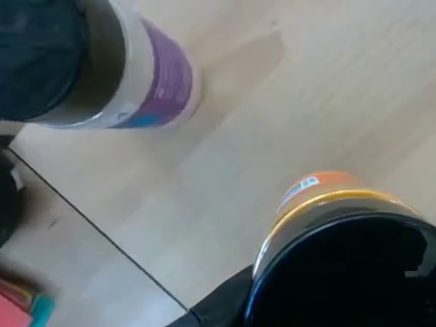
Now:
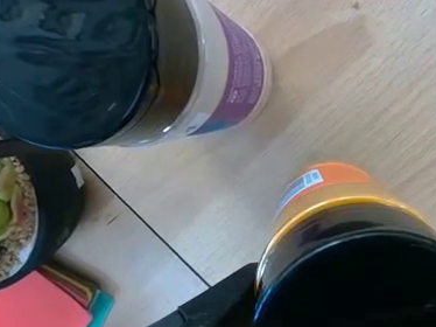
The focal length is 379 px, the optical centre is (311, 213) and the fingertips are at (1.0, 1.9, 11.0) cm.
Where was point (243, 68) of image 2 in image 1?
[169, 69]
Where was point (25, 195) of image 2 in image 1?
out of view
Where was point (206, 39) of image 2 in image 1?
[132, 41]
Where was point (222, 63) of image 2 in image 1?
[148, 62]
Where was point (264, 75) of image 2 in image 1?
[192, 80]
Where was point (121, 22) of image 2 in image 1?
[55, 20]
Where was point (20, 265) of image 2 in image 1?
out of view
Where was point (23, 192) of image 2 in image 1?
out of view
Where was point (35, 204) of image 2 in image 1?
out of view
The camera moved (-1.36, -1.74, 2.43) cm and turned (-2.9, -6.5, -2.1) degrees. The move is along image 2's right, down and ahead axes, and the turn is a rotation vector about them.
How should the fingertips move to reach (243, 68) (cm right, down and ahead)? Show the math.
Same point in image 1: (169, 69)
Lens distortion: small
Corrected for the turn = (169, 69) rotated by (2.9, 6.5, 2.1) degrees = (219, 48)
Shift in x = 219 - 243 = -24 px
Pixels from centre = 219 - 311 = -92 px
Depth = (focal length * move right - pixels from centre * move ahead) / shift = (379 * (-1.36) - (-92) * 2.43) / (-24) = (-515.44 - (-223.56)) / (-24) = -291.88 / (-24) = 12.2 cm
Right of the camera = (x - centre x) * depth / focal length = (243 - 311) * 12.2 / 379 = -2.2 cm
Down from the camera = (y - centre y) * depth / focal length = (68 - 213) * 12.2 / 379 = -4.7 cm
Offset = (right, down, depth) - fingertips = (-2.2, -4.7, 12.2) - (1.0, 1.9, 11.0) = (-3.2, -6.6, 1.2) cm
If I closed now, would that point be between the fingertips? no
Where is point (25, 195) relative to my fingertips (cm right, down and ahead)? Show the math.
Same point in image 1: out of view, so can't triangulate
Estimated depth: about 18.3 cm
Right of the camera: about -14.0 cm
Down from the camera: about -0.9 cm
Offset = (right, down, depth) - fingertips = (-14.0, -0.9, 18.3) - (1.0, 1.9, 11.0) = (-15.0, -2.8, 7.3) cm
If I closed now, would that point be between the fingertips? no
